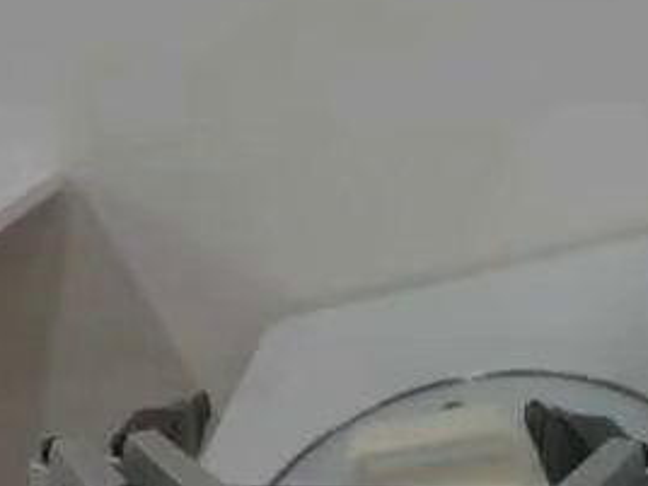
How distant is the spot at column 78, row 346 from the spot at column 518, row 107?
(a) 79.7 centimetres
(b) 118.8 centimetres
(c) 35.8 centimetres
(d) 53.4 centimetres
Answer: d
From the spot at column 170, row 378, how far is the spot at column 269, row 288?
(a) 16.4 centimetres
(b) 27.1 centimetres
Answer: a
dist the spot at column 199, row 112 to the spot at column 576, row 18?
(a) 55.5 centimetres
(b) 35.2 centimetres
Answer: b
Could you check if the spot at column 518, row 107 is closer to the camera than 30 centimetres?
(a) Yes
(b) No
Answer: b
Let me know the depth of the spot at column 78, row 346.
(a) 88.4 centimetres
(b) 19.4 centimetres
(c) 32.1 centimetres
(d) 53.3 centimetres
Answer: a
If I'm looking through this camera, how far away is the spot at column 170, row 378?
(a) 55.2 centimetres
(b) 22.1 centimetres
(c) 87.2 centimetres
(d) 34.9 centimetres
Answer: c
